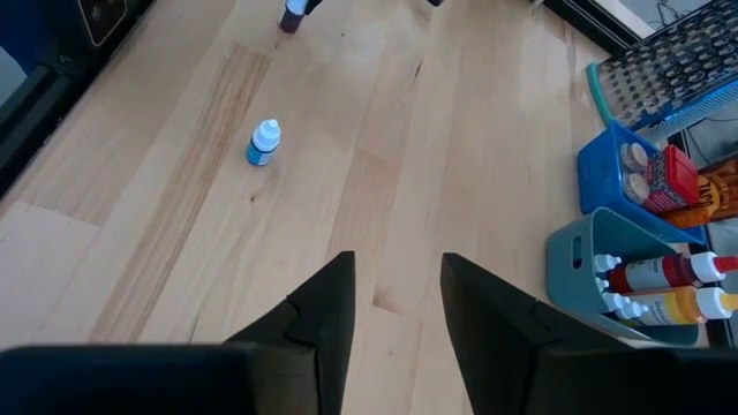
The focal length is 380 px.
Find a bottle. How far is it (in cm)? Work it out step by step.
Position in the image: (677, 270)
Opposite edges: (671, 255), (674, 286)
Span in the image = √((674 − 671)² + (286 − 255)²) = 31 px
True span ≈ 3.1 cm
Depth = focal length × true span ÷ span in the image = 380 × 3.1 ÷ 31 = 38.0 cm
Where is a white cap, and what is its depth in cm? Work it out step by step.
Position in the image: (268, 133)
Opposite edges: (266, 120), (266, 151)
Span in the image = 151 − 120 = 31 px
True span ≈ 2.2 cm
Depth = focal length × true span ÷ span in the image = 380 × 2.2 ÷ 31 = 27.0 cm
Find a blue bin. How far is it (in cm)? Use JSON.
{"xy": [597, 159], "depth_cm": 44.7}
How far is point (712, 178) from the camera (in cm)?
42.5
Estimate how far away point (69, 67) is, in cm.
24.3
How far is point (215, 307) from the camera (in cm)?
23.9
